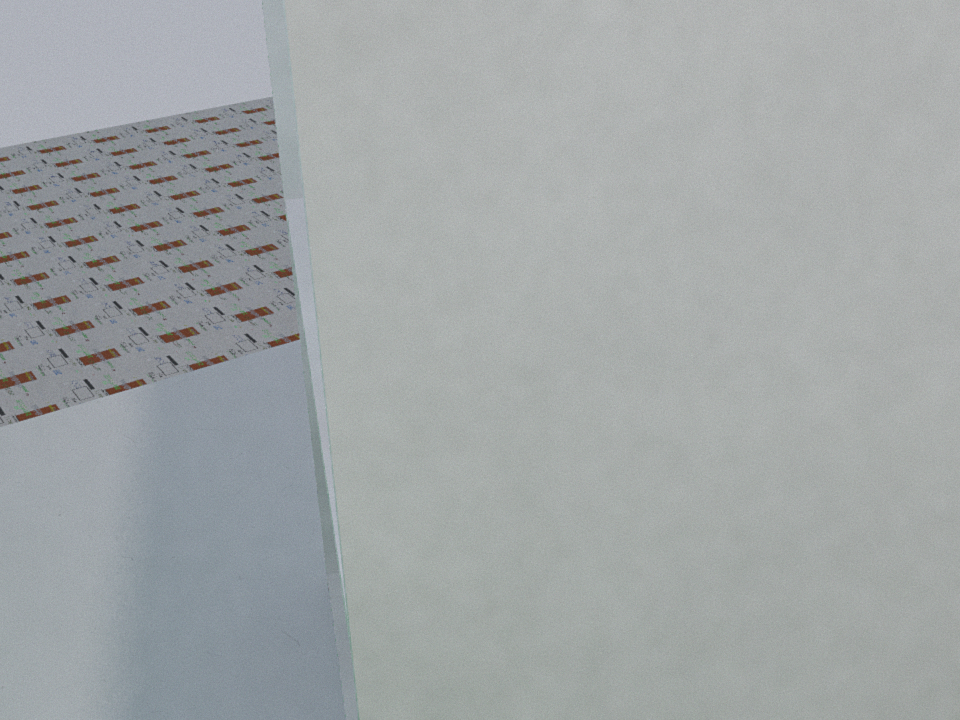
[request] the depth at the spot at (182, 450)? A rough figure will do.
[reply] approx. 44 inches
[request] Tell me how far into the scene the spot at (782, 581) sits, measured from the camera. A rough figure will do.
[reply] approx. 15 inches
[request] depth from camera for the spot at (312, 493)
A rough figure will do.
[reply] approx. 41 inches
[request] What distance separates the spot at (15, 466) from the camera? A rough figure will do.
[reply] approx. 44 inches
